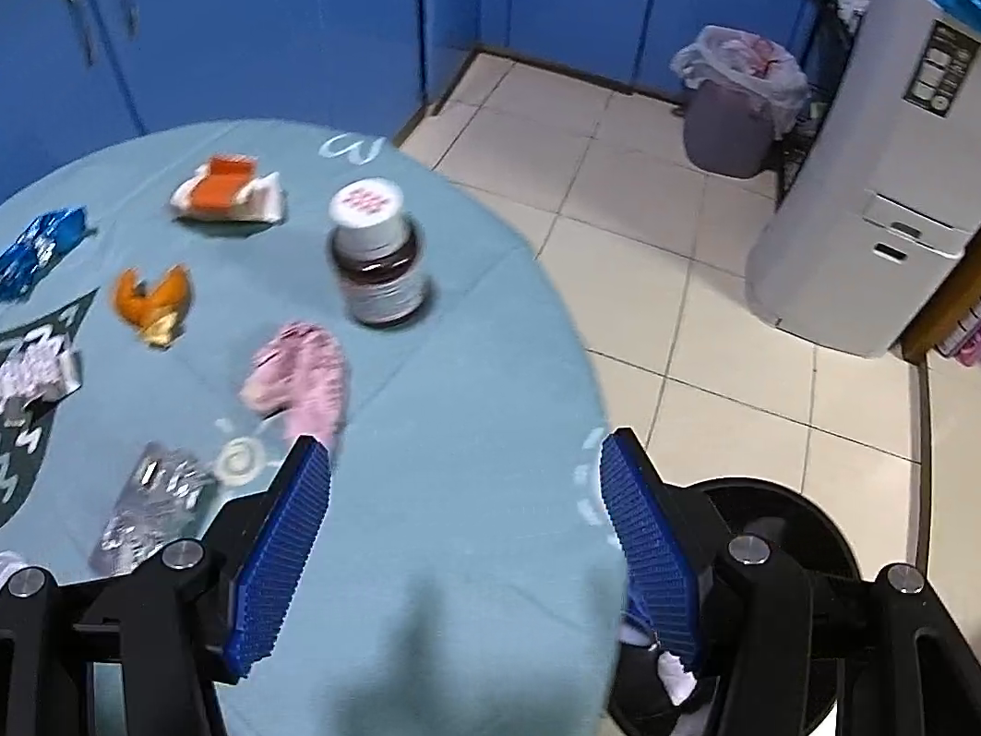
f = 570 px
Operator: To carry the white cap at (364,213) over to the blue wrapper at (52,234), should the arm head toward the right side of the frame?
Robot: no
Operator: If you nudge a selection box from the white cap at (364,213) to the blue wrapper on this image using arrow keys, do you press left or right?
Robot: left
